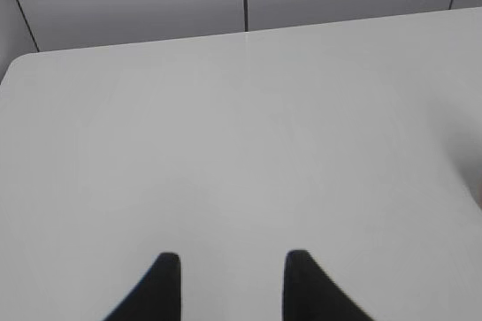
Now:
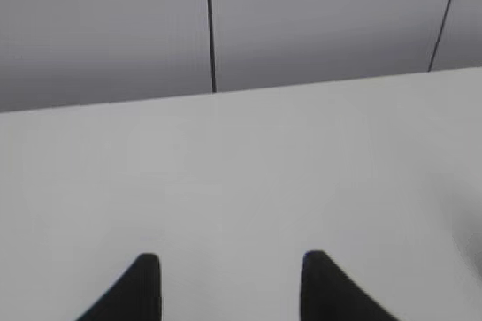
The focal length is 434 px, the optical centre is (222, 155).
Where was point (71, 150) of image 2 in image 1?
[125, 78]
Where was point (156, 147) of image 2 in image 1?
[197, 75]
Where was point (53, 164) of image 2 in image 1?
[112, 88]
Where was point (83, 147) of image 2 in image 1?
[135, 75]
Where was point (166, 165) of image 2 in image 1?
[205, 90]
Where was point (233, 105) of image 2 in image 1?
[263, 40]
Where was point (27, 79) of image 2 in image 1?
[85, 19]
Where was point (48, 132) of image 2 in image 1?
[105, 63]
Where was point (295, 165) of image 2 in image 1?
[316, 89]
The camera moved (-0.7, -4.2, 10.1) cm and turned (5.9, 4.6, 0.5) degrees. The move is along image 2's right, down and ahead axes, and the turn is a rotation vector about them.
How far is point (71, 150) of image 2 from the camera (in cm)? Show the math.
Same point in image 1: (125, 78)
Lens distortion: small
Without the rotation = (125, 78) rotated by (-5.9, -4.6, -0.5) degrees = (89, 123)
Parallax in y = 123 - 150 = -27 px
Pixels from centre = 123 - 155 = -32 px
Depth = (focal length × move down - pixels from centre × move ahead) / parallax = (434 × (-4.2) - (-32) × 10.1) / (-27) = (-1822.8 - (-323.2)) / (-27) = -1499.6 / (-27) = 55.5 cm
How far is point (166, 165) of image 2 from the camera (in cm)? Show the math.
Same point in image 1: (205, 90)
Lens distortion: small
Without the rotation = (205, 90) rotated by (-5.9, -4.6, -0.5) degrees = (170, 135)
Parallax in y = 135 - 165 = -30 px
Pixels from centre = 135 - 155 = -20 px
Depth = (focal length × move down - pixels from centre × move ahead) / parallax = (434 × (-4.2) - (-20) × 10.1) / (-30) = (-1822.8 - (-202)) / (-30) = -1620.8 / (-30) = 54.0 cm
